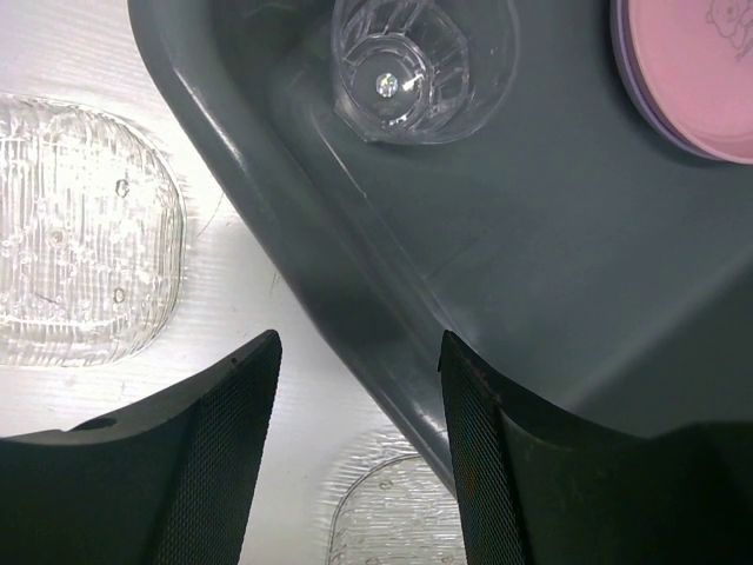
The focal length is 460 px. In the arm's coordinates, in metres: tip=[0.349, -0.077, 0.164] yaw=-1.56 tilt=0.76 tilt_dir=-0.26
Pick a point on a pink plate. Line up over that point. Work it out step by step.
Pink plate: pixel (694, 44)
Where the gripper would land: (354, 334)
Error right in the picture ≈ 0.248 m
Error up in the picture ≈ 0.150 m
Picture right, in the arm's axes = (cos(yaw), sin(yaw)) = (cos(-1.56), sin(-1.56)) = (0.011, -1.000)
Picture up, in the arm's axes = (-sin(yaw), cos(yaw)) = (1.000, 0.011)
Move = error right × picture right + error up × picture up = 0.248 × (0.011, -1.000) + 0.150 × (1.000, 0.011) = (0.153, -0.246) m
Goal = tip + move = (0.349, -0.077) + (0.153, -0.246) = (0.502, -0.323) m
Length of the move = √(0.153² + (-0.246)²) = 0.290 m
Lined up before the move (within 0.02 m)? 0.290 ≥ 0.02, so no
